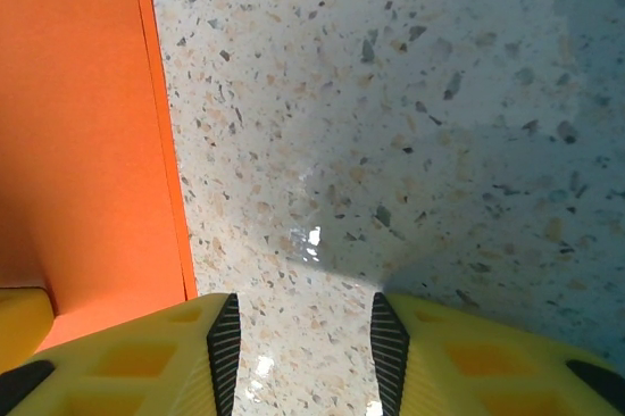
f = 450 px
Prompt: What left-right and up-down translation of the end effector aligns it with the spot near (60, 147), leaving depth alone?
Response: left 2.9 in, up 0.6 in

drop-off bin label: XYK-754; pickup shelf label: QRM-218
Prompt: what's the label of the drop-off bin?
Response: XYK-754

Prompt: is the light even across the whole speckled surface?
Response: No, the right side is in a bluish shadow while other parts are brighter, with a few shiny glare spots.

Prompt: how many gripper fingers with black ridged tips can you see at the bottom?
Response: There are two.

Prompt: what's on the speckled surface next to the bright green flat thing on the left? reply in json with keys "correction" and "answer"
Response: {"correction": "the flat thing on the left is orange, not green", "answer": "just bare speckled surface with some glare spots next to it"}

